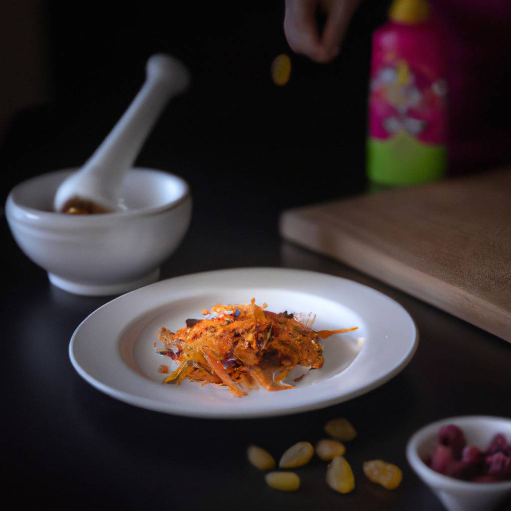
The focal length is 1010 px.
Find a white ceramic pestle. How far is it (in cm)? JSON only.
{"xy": [123, 141], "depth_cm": 76.7}
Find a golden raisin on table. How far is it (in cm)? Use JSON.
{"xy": [383, 473], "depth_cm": 52.6}
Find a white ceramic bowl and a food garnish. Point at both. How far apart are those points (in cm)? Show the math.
White ceramic bowl: pixel (102, 235), depth: about 67.5 cm
Food garnish: pixel (243, 347), depth: about 59.7 cm
Difference in the image plane: about 11.6 cm
Depth difference = 67.5 - 59.7 = 7.8 cm
Distance = sqrt(difference in the image plane^2 + depth difference^2) = sqrt(11.6^2 + 7.8^2) = 14.0 cm
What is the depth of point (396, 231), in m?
0.781
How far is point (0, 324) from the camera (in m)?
0.695
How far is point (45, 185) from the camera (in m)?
0.761
